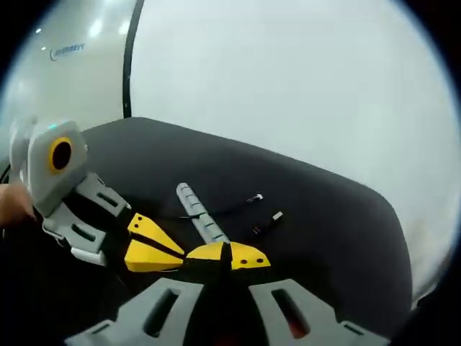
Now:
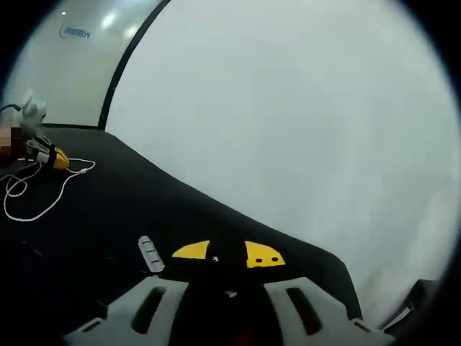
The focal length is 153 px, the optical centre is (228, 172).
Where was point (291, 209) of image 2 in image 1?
[330, 144]
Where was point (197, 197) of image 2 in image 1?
[234, 145]
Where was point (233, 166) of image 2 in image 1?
[264, 109]
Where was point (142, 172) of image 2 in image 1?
[176, 136]
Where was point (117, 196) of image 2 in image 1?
[153, 159]
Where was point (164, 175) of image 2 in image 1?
[198, 134]
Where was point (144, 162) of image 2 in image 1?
[176, 128]
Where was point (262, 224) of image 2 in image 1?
[304, 163]
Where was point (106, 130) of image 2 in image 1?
[133, 116]
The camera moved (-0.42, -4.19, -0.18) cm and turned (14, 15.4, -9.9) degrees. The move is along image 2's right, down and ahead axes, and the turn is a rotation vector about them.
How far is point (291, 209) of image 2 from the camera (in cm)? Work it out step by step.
In image 1: (330, 144)
Lens distortion: too large to triangulate
Estimated depth ~ 33.1 cm
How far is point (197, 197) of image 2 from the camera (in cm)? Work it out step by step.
In image 1: (234, 145)
Lens distortion: small
With the camera's turn undone = (234, 145) rotated by (-14, -15.4, 9.9) degrees = (194, 180)
Parallax in y = 180 - 197 = -17 px
Pixels from centre = 180 - 172 = 8 px
Depth = (focal length * move down - pixels from centre * move ahead) / parallax = (153 * (-4.19) - 8 * (-0.18)) / (-17) = (-641.07 - (-1.44)) / (-17) = -639.63 / (-17) = 37.6 cm
